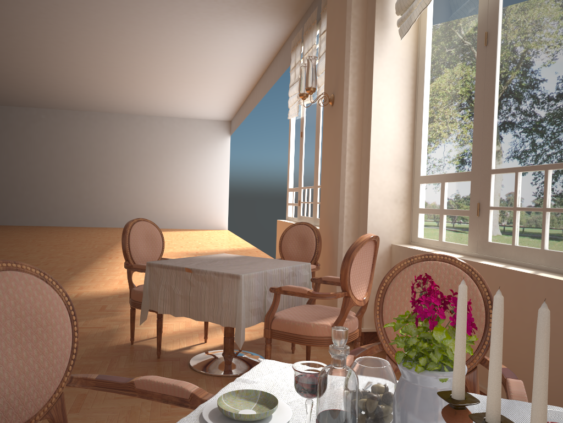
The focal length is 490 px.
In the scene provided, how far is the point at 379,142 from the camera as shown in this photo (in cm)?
365

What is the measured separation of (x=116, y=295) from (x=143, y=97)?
33.2 feet

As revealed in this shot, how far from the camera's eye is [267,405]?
957 millimetres

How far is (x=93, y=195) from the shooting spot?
17.0 m

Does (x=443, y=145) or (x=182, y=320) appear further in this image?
(x=182, y=320)

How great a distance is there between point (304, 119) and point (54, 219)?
12.8m

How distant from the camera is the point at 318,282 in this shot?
3.16 m

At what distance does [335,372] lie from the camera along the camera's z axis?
713 millimetres

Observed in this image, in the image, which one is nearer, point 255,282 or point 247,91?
point 255,282

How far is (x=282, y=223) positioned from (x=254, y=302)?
4.71 m

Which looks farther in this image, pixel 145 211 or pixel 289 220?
pixel 145 211

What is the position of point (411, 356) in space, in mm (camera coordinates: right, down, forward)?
(187, 200, 702)

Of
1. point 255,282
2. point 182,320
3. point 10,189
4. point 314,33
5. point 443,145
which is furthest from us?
point 10,189

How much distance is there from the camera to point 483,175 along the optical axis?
9.36ft

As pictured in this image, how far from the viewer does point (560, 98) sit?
7.54ft

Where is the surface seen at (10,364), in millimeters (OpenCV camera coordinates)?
(-610, 329, 1095)

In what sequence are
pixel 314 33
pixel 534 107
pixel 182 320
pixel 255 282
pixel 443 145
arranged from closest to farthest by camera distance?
1. pixel 534 107
2. pixel 255 282
3. pixel 443 145
4. pixel 182 320
5. pixel 314 33

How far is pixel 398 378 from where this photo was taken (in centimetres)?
309

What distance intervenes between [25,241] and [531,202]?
36.9 feet

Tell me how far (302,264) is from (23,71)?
36.5ft

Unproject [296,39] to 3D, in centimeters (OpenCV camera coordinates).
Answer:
(22, -272, 747)

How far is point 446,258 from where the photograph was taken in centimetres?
164

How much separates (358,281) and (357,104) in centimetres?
162
